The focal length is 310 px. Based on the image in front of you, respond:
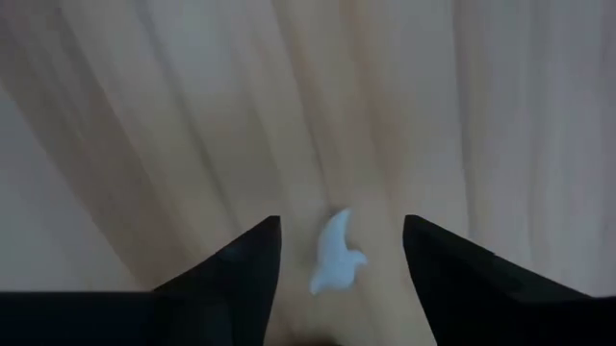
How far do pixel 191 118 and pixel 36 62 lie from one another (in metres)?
0.049

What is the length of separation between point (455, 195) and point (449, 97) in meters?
0.041

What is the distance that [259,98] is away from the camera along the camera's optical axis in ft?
0.353

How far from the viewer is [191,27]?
0.321ft

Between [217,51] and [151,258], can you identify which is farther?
[151,258]

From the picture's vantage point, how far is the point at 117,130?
10.7 centimetres

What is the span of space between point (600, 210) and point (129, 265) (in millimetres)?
205

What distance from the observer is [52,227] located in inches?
4.62

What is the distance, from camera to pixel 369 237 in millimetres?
132

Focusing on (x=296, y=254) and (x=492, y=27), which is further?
(x=296, y=254)

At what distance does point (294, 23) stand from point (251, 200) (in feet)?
0.212

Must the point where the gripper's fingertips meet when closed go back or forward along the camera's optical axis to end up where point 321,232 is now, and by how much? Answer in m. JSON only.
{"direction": "forward", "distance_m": 0.020}

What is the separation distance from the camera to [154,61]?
0.100 meters

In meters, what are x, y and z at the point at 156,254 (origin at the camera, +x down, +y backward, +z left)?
(0.032, -0.126, 0.062)

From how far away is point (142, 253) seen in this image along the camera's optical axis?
125 mm

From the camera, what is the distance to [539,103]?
0.387 feet

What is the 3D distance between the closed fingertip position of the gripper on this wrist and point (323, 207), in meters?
0.018

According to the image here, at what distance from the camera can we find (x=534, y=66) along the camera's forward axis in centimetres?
11.3

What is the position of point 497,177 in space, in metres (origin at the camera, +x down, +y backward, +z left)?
(0.001, -0.128, -0.077)

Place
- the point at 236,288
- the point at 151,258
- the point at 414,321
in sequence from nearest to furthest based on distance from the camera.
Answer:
the point at 236,288
the point at 151,258
the point at 414,321

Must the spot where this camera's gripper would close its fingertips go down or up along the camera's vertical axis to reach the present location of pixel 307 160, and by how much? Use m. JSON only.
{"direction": "up", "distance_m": 0.023}

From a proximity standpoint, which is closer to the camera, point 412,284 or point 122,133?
point 122,133

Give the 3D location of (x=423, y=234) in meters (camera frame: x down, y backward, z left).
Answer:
(0.017, -0.089, -0.032)

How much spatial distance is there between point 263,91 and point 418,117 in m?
0.057

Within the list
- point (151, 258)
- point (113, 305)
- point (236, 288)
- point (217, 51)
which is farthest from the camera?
point (151, 258)

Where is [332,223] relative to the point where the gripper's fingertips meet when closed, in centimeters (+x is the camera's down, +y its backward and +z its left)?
(0.2, -1.8, 0.2)

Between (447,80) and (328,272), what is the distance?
0.089 metres
